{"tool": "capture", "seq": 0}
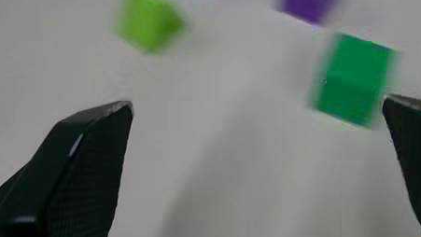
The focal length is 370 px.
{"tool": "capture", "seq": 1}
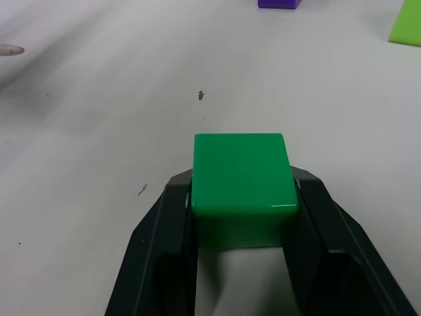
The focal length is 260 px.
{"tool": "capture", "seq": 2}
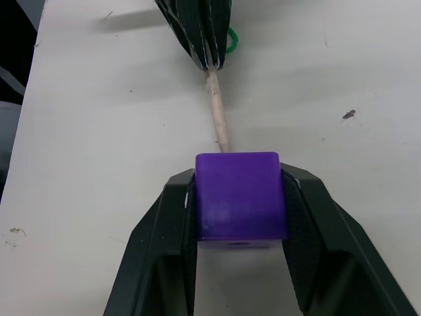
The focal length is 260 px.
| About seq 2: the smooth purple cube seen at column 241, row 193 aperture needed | 0.027 m. |
